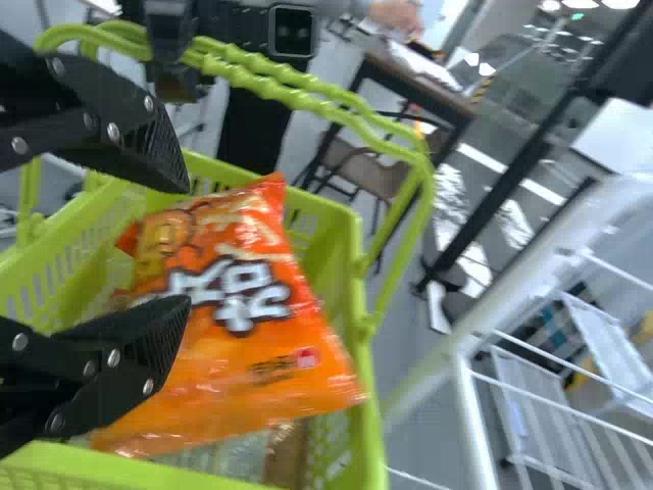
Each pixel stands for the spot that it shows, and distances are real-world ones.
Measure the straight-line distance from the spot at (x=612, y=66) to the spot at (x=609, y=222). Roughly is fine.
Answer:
1554 millimetres
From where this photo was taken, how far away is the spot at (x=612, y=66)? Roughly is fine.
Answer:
1377 millimetres
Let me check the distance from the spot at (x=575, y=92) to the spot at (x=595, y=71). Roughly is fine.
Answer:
83 millimetres
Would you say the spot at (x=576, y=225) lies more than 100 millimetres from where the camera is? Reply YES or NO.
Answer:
YES
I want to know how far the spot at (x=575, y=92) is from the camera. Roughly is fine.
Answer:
1468 millimetres
